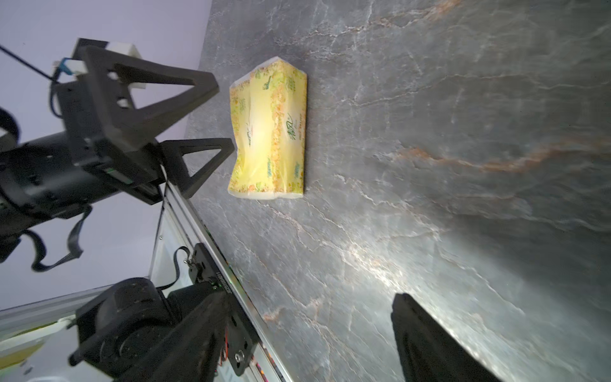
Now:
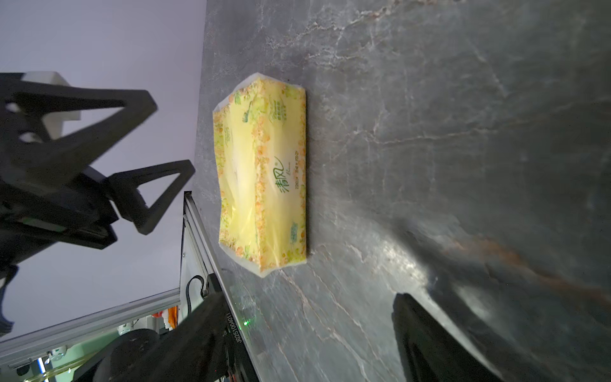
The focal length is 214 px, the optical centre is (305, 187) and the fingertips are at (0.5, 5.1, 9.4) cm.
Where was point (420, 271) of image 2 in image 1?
[380, 176]
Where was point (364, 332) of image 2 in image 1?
[345, 230]
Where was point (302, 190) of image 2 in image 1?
[302, 142]
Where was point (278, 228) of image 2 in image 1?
[288, 163]
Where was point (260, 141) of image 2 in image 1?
[278, 101]
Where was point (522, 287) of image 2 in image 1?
[428, 168]
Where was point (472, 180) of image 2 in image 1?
[406, 119]
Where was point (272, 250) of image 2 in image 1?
[282, 179]
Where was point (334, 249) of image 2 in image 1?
[325, 181]
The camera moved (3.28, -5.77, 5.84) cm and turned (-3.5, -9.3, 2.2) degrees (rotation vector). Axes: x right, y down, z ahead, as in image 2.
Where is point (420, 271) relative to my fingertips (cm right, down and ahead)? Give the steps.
Same point in image 1: (380, 176)
Lens distortion: small
With the camera's turn undone = (380, 176) rotated by (3.5, 9.3, -2.2) degrees = (422, 158)
Shift in y = 158 - 271 = -113 px
Pixels from centre = 158 - 187 = -29 px
Depth = (focal length · move down - pixels from centre · move ahead) / shift = (214 · (-5.77) - (-29) · 5.84) / (-113) = (-1234.78 - (-169.36)) / (-113) = -1065.42 / (-113) = 9.4 cm
Right of the camera ≈ 5.0 cm
Down from the camera ≈ 3.4 cm
From the fingertips = (right, down, depth) - fingertips = (5.0, 3.4, 9.4) - (0.5, 5.1, 9.4) = (4.5, -1.7, 0.0) cm
If I closed now, would that point be between the fingertips? maybe
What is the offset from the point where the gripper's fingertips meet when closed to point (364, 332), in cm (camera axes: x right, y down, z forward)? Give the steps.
Same point in image 1: (345, 230)
Lens distortion: small
With the camera's turn undone = (345, 230) rotated by (3.5, 9.3, -2.2) degrees = (383, 216)
Shift in y = 216 - 332 = -116 px
Pixels from centre = 216 - 187 = 29 px
Depth = (focal length · move down - pixels from centre · move ahead) / shift = (214 · (-5.77) - 29 · 5.84) / (-116) = (-1234.78 - 169.36) / (-116) = -1404.14 / (-116) = 12.1 cm
Right of the camera ≈ 3.3 cm
Down from the camera ≈ 7.7 cm
From the fingertips = (right, down, depth) - fingertips = (3.3, 7.7, 12.1) - (0.5, 5.1, 9.4) = (2.8, 2.6, 2.7) cm
If I closed now, would that point be between the fingertips? no
